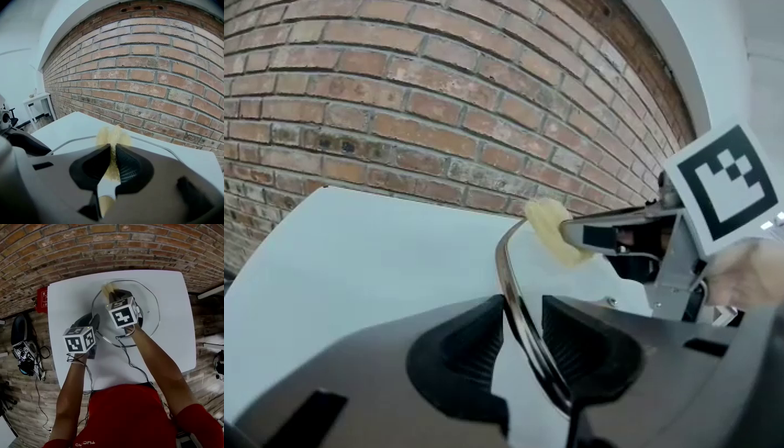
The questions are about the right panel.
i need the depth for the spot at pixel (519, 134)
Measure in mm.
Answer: 364 mm.
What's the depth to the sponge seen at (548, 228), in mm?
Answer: 190 mm.
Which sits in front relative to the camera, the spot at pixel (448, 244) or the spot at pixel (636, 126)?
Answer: The spot at pixel (448, 244).
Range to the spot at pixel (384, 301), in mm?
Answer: 136 mm.
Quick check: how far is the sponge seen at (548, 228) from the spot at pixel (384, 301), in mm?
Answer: 188 mm.
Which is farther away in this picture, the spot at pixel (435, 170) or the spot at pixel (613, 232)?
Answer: The spot at pixel (435, 170).
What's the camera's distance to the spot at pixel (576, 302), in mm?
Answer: 85 mm.
